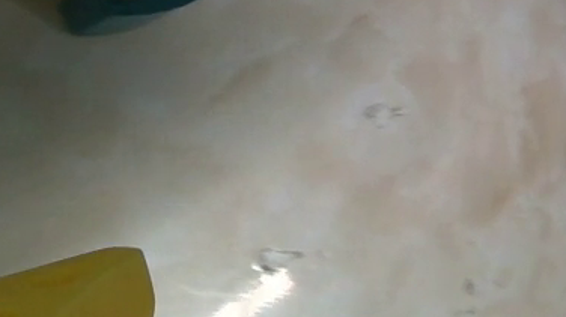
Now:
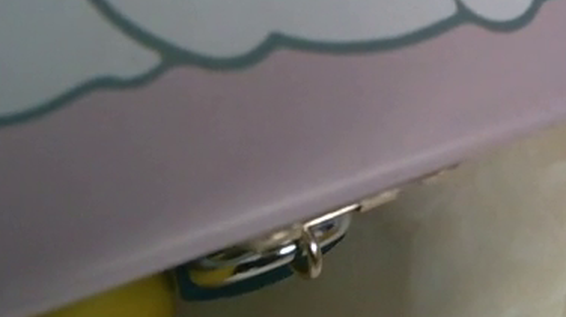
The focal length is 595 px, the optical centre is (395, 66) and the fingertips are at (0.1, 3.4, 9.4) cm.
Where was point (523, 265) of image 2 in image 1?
[306, 8]
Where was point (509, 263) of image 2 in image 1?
[295, 3]
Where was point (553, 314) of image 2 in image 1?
[320, 51]
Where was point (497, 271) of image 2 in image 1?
[284, 7]
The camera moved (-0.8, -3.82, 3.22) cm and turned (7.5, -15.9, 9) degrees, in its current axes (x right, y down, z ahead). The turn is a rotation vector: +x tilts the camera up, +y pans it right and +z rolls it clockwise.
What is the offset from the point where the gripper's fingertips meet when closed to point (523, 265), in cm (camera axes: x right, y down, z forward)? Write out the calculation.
Match in image 1: (306, 8)
Lens distortion: small
With the camera's turn undone = (306, 8) rotated by (-7.5, 15.9, -9) degrees = (470, 88)
Parallax in y = 88 − 265 = -177 px
Pixels from centre = 88 − 66 = 22 px
Depth = (focal length × move down − pixels from centre × move ahead) ÷ parallax = (595 × (-3.82) − 22 × 3.22) ÷ (-177) = (-2272.9 − 70.84) ÷ (-177) = -2343.74 ÷ (-177) = 13.2 cm
Right of the camera = (x − centre x) × depth ÷ focal length = (523 − 395) × 13.2 ÷ 595 = 2.8 cm
Down from the camera = (y − centre y) × depth ÷ focal length = (265 − 66) × 13.2 ÷ 595 = 4.4 cm
Offset = (right, down, depth) − fingertips = (2.8, 4.4, 13.2) − (0.1, 3.4, 9.4) = (2.7, 1.0, 3.8) cm
Between the fingers? no
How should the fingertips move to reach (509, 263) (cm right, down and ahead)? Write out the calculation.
Match in image 1: (295, 3)
Lens distortion: small
With the camera's turn undone = (295, 3) rotated by (-7.5, 15.9, -9) degrees = (459, 85)
Parallax in y = 85 − 263 = -178 px
Pixels from centre = 85 − 66 = 19 px
Depth = (focal length × move down − pixels from centre × move ahead) ÷ parallax = (595 × (-3.82) − 19 × 3.22) ÷ (-178) = (-2272.9 − 61.18) ÷ (-178) = -2334.08 ÷ (-178) = 13.1 cm
Right of the camera = (x − centre x) × depth ÷ focal length = (509 − 395) × 13.1 ÷ 595 = 2.5 cm
Down from the camera = (y − centre y) × depth ÷ focal length = (263 − 66) × 13.1 ÷ 595 = 4.3 cm
Offset = (right, down, depth) − fingertips = (2.5, 4.3, 13.1) − (0.1, 3.4, 9.4) = (2.4, 0.9, 3.7) cm
Between the fingers? no
